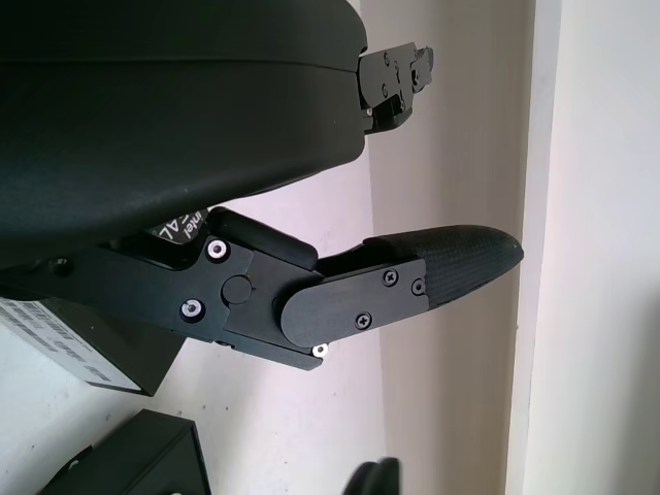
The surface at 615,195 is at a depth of 19.3 inches.
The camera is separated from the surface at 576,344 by 22.5 inches.
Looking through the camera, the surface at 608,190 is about 19.3 inches away.
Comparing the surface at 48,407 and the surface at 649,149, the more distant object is the surface at 649,149.
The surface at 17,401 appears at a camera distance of 6.2 inches.
